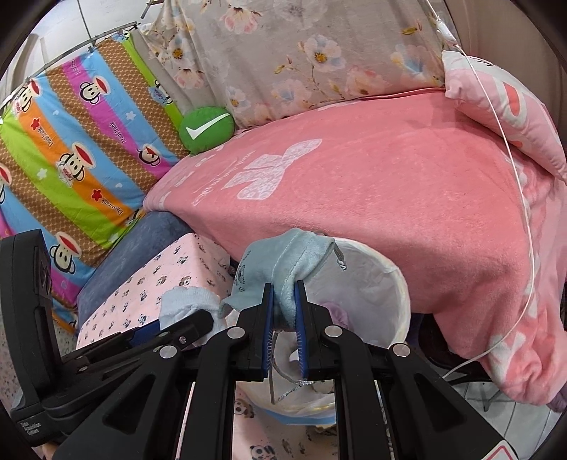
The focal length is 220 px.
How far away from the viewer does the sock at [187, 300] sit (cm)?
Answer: 15.4 centimeters or so.
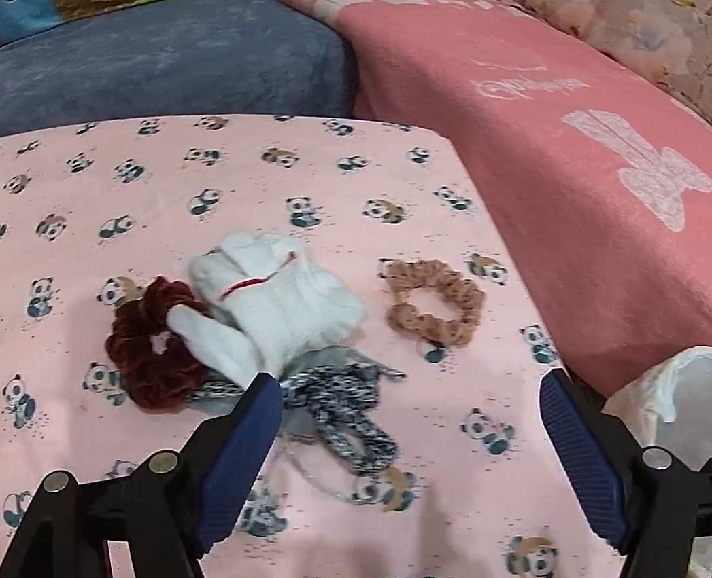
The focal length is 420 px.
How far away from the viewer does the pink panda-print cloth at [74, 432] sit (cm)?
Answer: 20.4 centimeters or so.
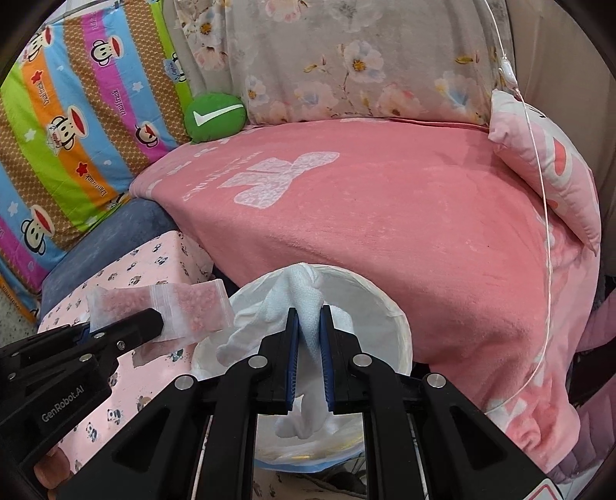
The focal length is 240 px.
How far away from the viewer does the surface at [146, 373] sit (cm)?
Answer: 24.8 centimeters or so.
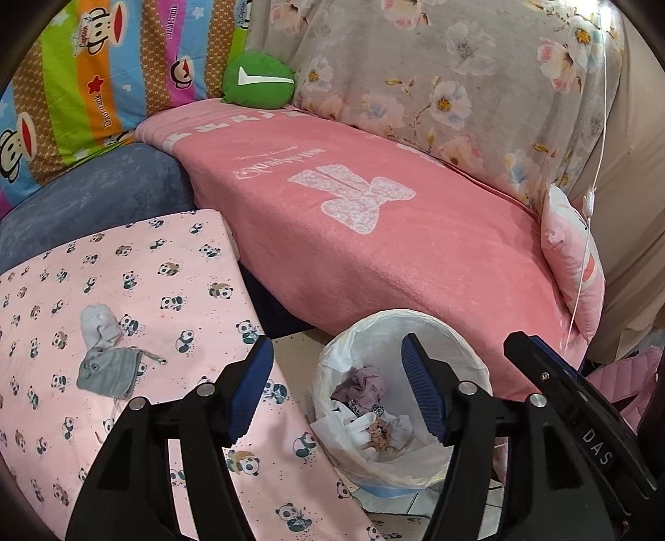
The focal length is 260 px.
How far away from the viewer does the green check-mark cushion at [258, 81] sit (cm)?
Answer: 87.0 centimeters or so.
